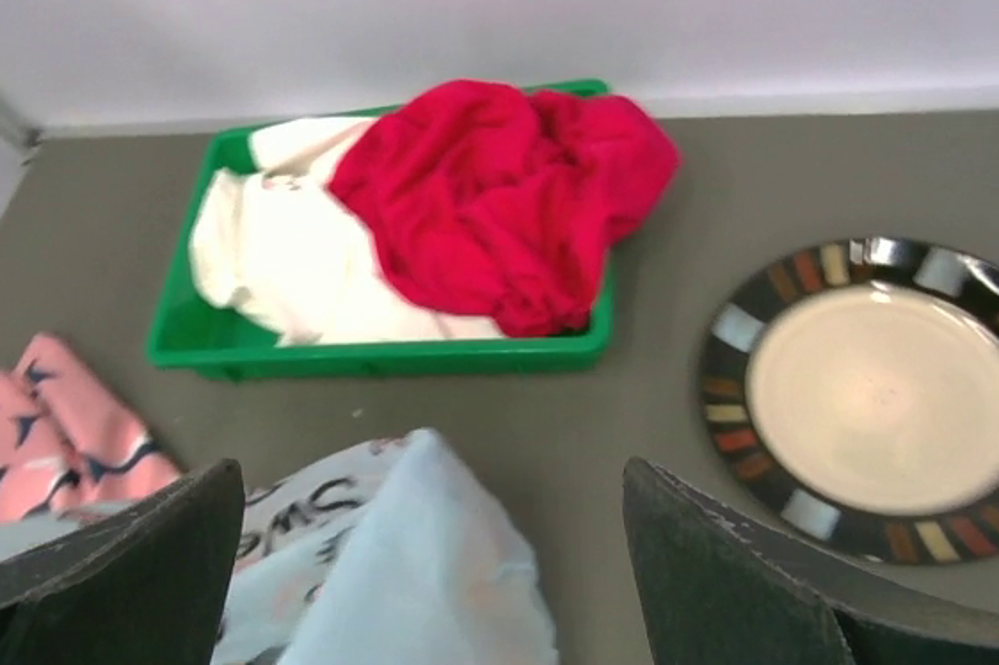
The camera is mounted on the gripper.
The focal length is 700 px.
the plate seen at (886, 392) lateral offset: 28.8 cm to the right
